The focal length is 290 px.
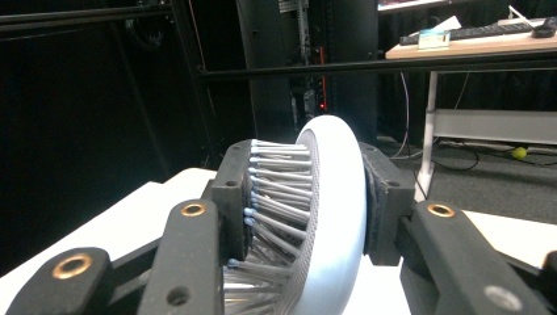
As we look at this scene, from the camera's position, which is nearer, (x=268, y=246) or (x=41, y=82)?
(x=268, y=246)

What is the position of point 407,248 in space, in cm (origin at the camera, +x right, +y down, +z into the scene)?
(3.4, 2.4, 7.4)

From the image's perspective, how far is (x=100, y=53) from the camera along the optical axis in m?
1.103

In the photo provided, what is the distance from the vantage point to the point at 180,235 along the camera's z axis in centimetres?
6.3

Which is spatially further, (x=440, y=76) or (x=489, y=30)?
(x=440, y=76)

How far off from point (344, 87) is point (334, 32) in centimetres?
33.2

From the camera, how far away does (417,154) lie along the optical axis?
1739 millimetres

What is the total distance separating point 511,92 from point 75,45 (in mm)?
1979

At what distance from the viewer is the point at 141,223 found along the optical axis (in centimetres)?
45.4

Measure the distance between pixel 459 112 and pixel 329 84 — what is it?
812 millimetres

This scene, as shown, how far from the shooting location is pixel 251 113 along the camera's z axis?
55.40 inches

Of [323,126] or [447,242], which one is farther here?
[323,126]

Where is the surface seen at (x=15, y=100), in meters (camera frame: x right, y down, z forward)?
(-0.821, -0.179, 0.887)

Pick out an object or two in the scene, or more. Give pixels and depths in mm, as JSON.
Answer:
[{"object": "bristles", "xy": [275, 197], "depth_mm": 95}]

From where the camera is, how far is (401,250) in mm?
77

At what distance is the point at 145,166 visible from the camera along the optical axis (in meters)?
1.348

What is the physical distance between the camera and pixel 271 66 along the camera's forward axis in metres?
1.489

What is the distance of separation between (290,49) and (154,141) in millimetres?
1054
